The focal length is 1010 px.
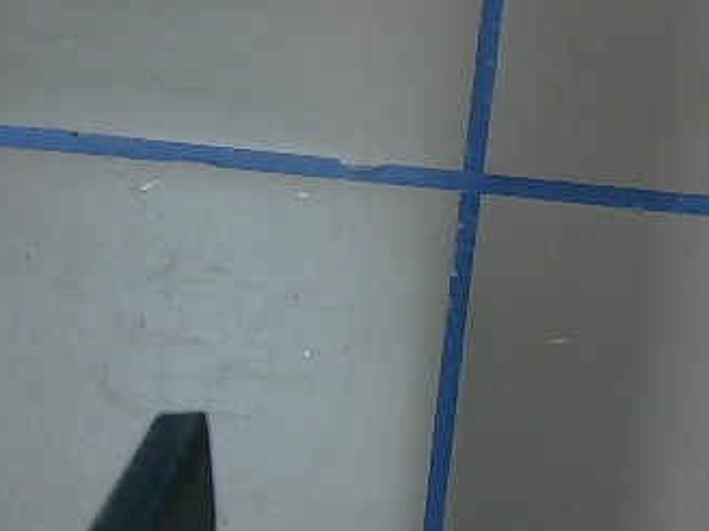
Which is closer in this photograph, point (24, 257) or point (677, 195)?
point (677, 195)

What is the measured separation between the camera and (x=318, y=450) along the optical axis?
0.516 metres

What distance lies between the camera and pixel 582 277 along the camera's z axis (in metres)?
0.487

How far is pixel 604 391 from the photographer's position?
1.634ft

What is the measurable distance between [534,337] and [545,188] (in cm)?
7.4

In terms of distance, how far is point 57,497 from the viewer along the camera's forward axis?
1.742ft

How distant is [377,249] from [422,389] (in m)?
0.074

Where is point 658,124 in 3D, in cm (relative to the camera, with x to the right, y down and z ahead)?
(14.4, -6.7, 46.8)

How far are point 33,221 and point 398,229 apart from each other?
0.576 feet

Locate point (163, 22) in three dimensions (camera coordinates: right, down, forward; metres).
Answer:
(-0.089, -0.114, 0.476)

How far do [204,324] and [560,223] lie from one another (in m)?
0.181

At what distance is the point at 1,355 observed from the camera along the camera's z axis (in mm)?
517

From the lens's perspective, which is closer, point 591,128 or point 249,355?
point 591,128

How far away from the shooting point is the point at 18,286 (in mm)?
509

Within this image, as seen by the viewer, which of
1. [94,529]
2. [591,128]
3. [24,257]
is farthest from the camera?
[24,257]

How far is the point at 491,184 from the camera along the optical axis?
0.481 m

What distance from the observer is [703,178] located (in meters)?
0.472

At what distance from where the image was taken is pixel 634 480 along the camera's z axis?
0.506 m

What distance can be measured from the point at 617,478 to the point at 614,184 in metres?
0.149

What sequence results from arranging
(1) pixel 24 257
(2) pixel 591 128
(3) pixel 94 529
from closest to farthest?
1. (3) pixel 94 529
2. (2) pixel 591 128
3. (1) pixel 24 257

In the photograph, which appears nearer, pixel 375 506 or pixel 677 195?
pixel 677 195

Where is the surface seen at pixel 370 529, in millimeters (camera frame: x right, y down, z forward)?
(9, 133, 523)

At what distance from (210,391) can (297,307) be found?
61 mm
